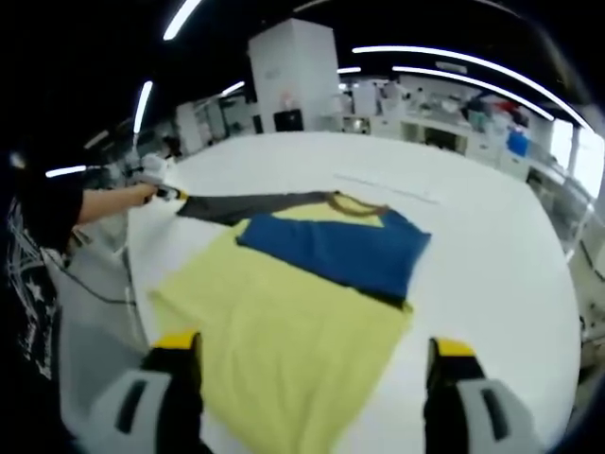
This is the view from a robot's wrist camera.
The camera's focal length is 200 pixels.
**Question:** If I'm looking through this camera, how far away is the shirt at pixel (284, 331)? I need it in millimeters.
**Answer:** 215

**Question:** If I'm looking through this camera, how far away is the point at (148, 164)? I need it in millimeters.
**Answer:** 343

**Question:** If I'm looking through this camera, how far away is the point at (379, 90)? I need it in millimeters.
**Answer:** 1719

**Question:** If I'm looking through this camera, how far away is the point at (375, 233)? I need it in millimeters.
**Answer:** 323

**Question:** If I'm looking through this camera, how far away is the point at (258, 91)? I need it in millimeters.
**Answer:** 2097

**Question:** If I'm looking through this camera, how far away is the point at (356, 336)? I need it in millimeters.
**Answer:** 199

